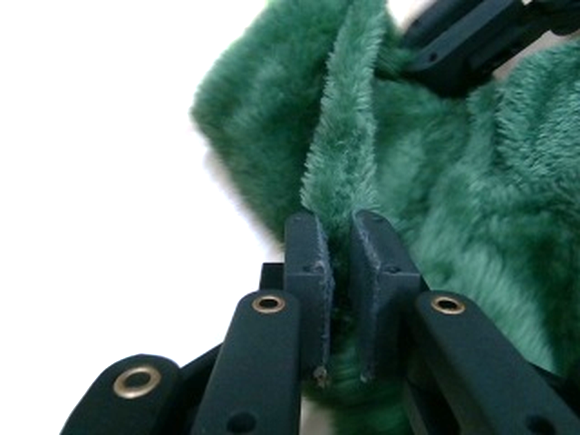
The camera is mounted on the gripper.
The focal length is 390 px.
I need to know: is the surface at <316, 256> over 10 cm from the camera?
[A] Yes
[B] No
[B]
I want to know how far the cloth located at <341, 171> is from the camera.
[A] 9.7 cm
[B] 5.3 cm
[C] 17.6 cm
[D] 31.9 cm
[A]
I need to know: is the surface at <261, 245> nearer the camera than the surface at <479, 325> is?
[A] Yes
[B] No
[B]
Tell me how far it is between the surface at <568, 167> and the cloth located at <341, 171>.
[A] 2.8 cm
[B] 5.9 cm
[B]
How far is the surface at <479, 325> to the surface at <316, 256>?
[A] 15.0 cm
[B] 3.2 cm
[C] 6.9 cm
[B]
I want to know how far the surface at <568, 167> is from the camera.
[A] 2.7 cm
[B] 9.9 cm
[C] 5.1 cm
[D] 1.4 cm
[B]
